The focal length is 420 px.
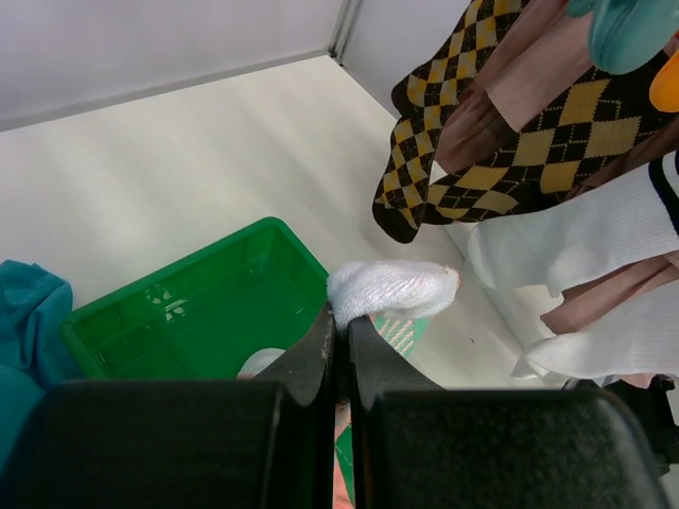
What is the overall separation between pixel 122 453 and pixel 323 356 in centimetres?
6.5

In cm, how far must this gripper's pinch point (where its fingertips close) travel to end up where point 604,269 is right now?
28.6

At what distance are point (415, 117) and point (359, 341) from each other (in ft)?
1.263

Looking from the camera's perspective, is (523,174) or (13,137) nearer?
(523,174)

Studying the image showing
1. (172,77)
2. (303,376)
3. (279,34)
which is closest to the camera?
(303,376)

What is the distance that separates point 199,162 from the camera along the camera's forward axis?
576 mm

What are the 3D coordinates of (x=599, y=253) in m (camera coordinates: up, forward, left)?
(0.002, 0.340, -0.210)

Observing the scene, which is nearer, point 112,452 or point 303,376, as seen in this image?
point 112,452

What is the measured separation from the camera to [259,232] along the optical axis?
0.481m

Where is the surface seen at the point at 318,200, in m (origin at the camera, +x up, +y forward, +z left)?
(0.081, 0.612, 0.039)

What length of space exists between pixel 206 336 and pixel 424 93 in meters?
0.345

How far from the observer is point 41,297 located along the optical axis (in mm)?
407

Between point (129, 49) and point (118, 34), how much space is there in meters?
0.029

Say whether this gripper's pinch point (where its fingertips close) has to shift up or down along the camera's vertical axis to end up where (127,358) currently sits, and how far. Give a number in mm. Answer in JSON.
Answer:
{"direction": "down", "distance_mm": 84}

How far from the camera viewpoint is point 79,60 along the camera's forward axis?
21.16 inches

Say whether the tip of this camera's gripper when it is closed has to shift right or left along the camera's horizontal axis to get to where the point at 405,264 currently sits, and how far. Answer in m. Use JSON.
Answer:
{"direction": "right", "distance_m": 0.023}

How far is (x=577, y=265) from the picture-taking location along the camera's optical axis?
0.357 meters

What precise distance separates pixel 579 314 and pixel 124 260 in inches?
18.91

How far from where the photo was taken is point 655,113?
31.4cm

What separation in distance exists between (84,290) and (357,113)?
1.731ft

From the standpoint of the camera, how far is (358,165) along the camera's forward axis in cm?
68.2

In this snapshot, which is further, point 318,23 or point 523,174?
point 318,23

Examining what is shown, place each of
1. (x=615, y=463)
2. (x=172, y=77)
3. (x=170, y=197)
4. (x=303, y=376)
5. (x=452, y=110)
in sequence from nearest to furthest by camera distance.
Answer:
1. (x=615, y=463)
2. (x=303, y=376)
3. (x=452, y=110)
4. (x=170, y=197)
5. (x=172, y=77)

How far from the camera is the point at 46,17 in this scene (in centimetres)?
47.6

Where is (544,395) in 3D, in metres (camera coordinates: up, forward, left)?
(-0.012, 0.034, -0.017)

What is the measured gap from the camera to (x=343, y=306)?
0.422 ft

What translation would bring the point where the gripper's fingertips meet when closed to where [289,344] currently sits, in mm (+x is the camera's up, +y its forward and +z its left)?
(-82, 328, 63)
